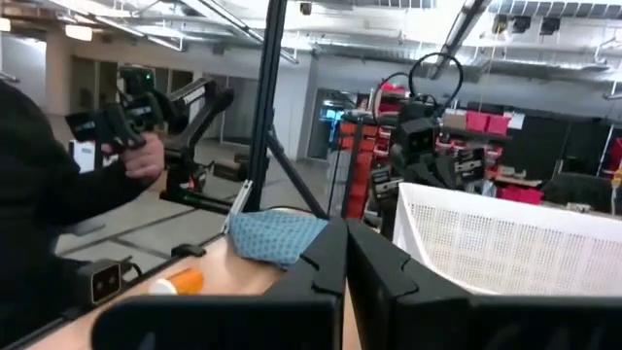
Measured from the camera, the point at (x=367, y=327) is 0.08 meters away.
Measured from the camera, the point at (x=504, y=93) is 4.19 meters away.
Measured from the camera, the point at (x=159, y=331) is 0.03 meters away.
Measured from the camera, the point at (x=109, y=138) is 0.51 meters away.
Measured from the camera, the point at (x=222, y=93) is 0.91 meters away.
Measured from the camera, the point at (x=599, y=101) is 3.92 meters away.
